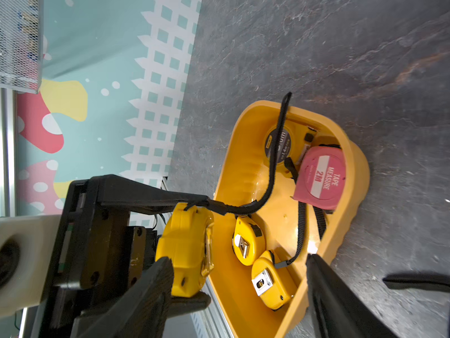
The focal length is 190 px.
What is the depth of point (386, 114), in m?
0.173
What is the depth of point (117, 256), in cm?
15.0
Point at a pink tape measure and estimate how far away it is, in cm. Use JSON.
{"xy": [323, 170], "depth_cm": 19.0}
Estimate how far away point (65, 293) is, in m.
0.117
